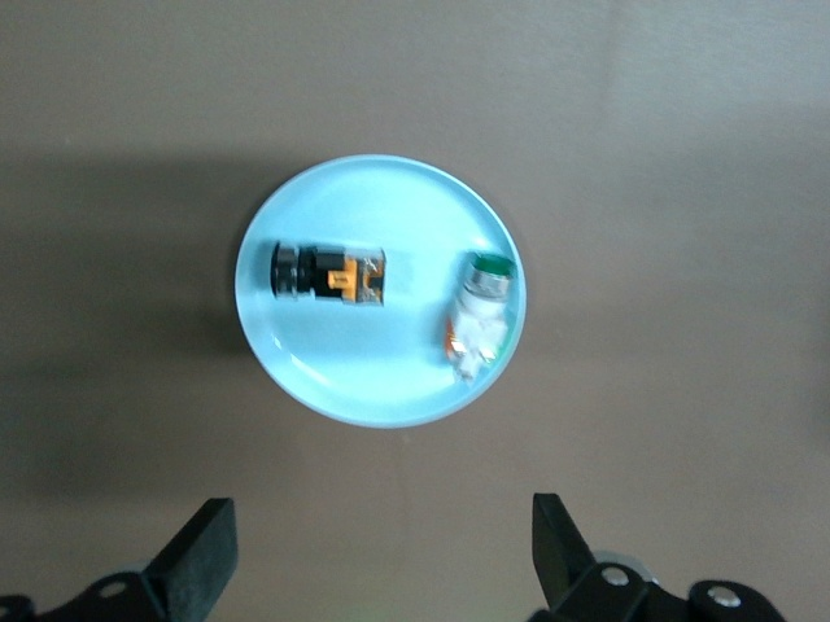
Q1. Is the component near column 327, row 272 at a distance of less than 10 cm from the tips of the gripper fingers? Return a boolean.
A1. False

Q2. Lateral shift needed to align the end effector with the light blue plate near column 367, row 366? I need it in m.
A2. Around 0.03 m left.

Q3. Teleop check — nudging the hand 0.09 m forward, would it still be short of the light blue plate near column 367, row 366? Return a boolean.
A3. True

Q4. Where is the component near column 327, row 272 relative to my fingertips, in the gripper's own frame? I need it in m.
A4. Move the gripper 0.04 m left, 0.08 m up and 0.14 m forward.

